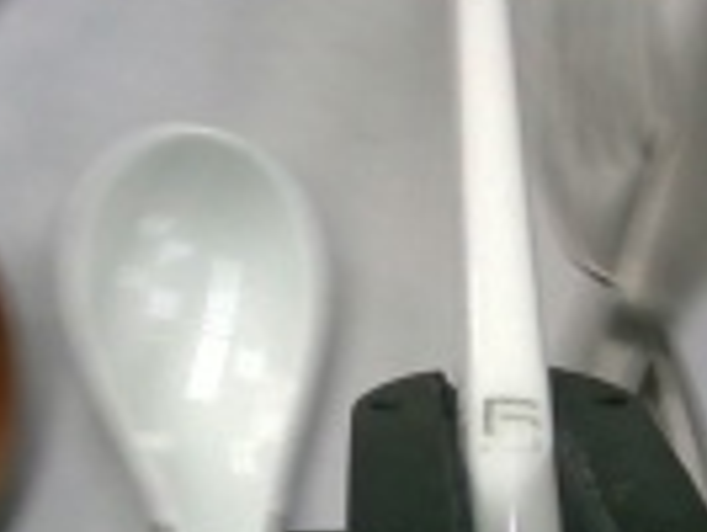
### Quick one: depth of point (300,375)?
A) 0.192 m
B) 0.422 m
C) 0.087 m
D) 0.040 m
A) 0.192 m

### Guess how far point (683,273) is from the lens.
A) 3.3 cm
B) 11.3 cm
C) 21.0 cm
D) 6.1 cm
C) 21.0 cm

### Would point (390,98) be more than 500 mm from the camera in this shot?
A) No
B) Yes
A) No

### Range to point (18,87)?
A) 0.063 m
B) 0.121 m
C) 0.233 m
C) 0.233 m

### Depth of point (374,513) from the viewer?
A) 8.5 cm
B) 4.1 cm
A) 8.5 cm

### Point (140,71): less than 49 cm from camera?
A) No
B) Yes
B) Yes

